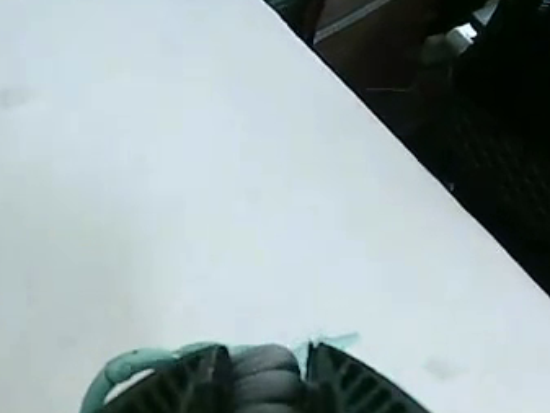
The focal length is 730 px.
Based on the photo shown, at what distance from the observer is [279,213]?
0.432 meters

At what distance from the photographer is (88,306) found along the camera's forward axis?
0.363 metres

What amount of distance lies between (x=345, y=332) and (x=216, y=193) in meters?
0.108

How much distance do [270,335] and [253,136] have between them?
0.439 feet

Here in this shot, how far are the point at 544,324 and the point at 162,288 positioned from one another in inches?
9.36

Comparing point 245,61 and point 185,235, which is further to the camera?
point 245,61

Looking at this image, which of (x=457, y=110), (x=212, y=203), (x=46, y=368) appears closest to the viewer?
(x=46, y=368)

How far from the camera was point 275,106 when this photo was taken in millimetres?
477

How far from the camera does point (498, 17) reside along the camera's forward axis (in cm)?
62.6

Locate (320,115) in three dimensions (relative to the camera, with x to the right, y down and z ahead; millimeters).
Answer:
(30, -60, 487)

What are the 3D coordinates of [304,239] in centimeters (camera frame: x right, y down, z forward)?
(1.7, 1.9, 42.7)

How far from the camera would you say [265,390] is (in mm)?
127

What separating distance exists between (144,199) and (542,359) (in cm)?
25.3

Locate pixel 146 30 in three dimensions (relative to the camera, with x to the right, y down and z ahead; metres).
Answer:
(-0.082, -0.112, 0.479)

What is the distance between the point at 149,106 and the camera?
1.459 ft

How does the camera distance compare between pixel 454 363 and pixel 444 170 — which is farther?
pixel 444 170

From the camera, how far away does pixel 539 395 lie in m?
0.418

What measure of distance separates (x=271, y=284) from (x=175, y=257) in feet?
0.178

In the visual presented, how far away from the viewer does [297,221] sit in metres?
0.433

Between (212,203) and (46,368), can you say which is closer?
(46,368)

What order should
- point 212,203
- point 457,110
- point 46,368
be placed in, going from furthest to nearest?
point 457,110 > point 212,203 > point 46,368

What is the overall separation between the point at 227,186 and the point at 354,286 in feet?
0.308

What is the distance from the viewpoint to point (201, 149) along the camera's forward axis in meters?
0.439
